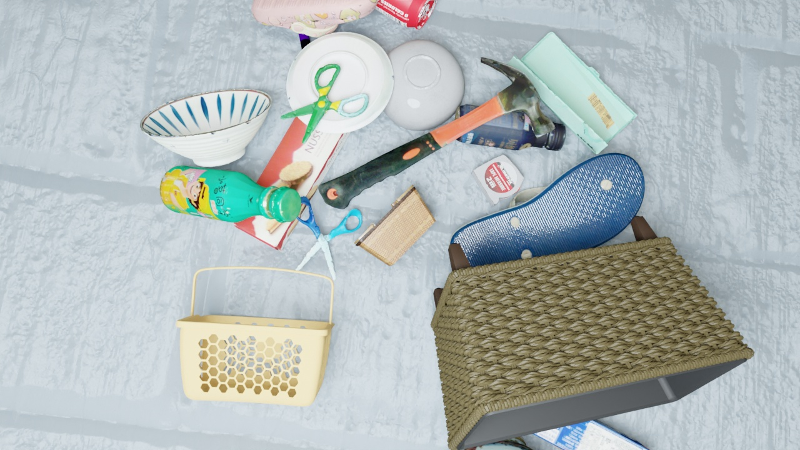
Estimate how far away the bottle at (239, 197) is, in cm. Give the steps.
Opposite edges: (160, 183), (301, 208)
Physical size parallel to the image plane ≈ 19.0 cm
Apparent size = √((301 - 160)² + (208 - 183)²) = 143 px
Focal length ≈ 570 px
Distance from the camera = focal length · physical size / apparent size = 570 · 19.0 / 143 = 75.7 cm
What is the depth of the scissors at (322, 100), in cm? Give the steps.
Opposite edges: (282, 118), (339, 65)
Physical size parallel to the image plane ≈ 10.7 cm
Apparent size = √((339 - 282)² + (118 - 65)²) = 78 px
Distance from the camera = focal length · physical size / apparent size = 570 · 10.7 / 78 = 78.2 cm
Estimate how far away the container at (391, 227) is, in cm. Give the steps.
Opposite edges: (417, 190), (361, 248)
Physical size parallel to the image plane ≈ 11.4 cm
Apparent size = √((417 - 361)² + (248 - 190)²) = 81 px
Distance from the camera = focal length · physical size / apparent size = 570 · 11.4 / 81 = 80.2 cm
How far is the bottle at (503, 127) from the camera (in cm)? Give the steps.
Opposite edges: (454, 117), (565, 133)
Physical size parallel to the image plane ≈ 16.3 cm
Apparent size = √((565 - 454)² + (133 - 117)²) = 112 px
Distance from the camera = focal length · physical size / apparent size = 570 · 16.3 / 112 = 83.0 cm
